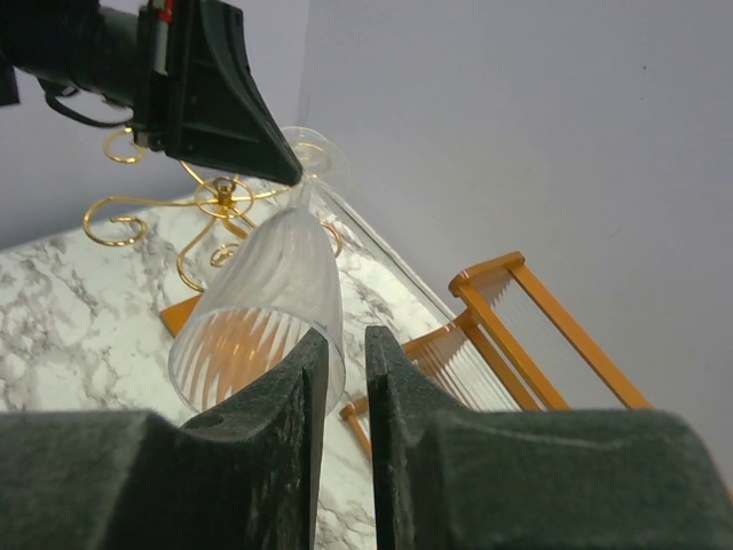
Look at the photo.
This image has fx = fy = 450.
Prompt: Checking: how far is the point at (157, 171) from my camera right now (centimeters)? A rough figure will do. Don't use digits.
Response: Eighty-five centimetres

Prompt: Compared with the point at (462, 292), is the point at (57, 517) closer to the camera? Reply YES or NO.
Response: YES

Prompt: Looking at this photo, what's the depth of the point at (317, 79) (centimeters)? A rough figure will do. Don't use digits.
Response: Eighty-nine centimetres

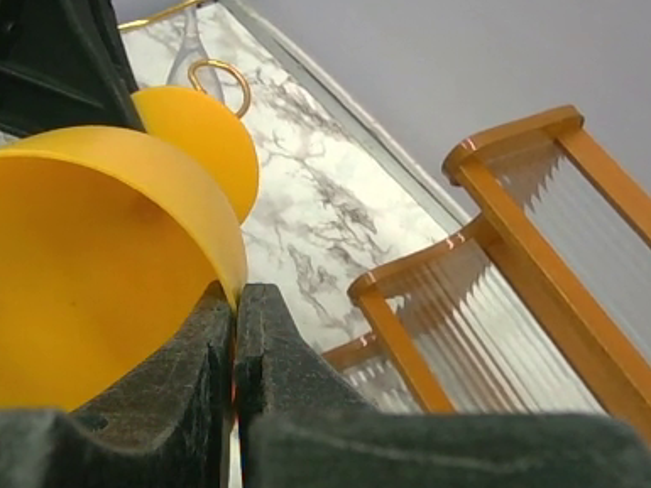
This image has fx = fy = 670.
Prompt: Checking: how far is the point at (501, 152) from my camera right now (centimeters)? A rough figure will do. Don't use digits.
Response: Forty-three centimetres

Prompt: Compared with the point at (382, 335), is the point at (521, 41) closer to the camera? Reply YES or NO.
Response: NO

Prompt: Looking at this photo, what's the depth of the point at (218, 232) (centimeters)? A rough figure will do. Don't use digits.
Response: Fifteen centimetres

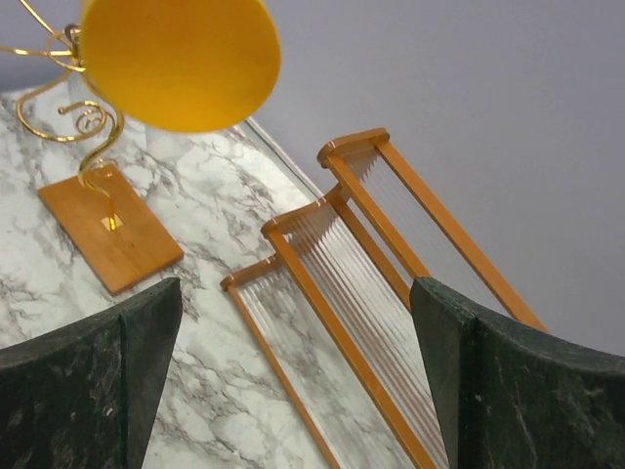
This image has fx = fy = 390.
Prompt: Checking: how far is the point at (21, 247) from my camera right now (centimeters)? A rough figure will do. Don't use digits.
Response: Fifty-five centimetres

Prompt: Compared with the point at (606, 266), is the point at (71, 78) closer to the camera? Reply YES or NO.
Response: NO

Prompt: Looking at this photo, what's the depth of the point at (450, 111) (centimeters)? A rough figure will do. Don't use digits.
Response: Fifty-five centimetres

